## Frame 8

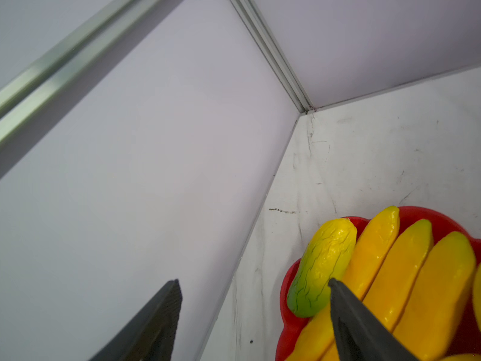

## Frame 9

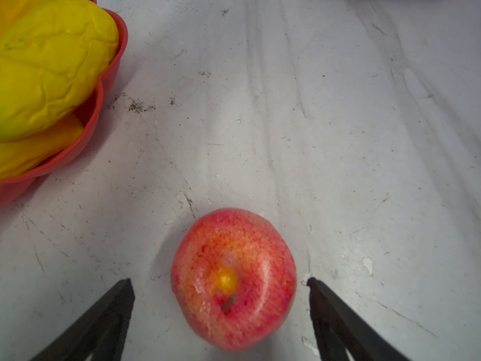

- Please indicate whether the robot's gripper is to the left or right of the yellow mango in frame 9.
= right
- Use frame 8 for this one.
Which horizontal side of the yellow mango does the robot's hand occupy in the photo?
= left
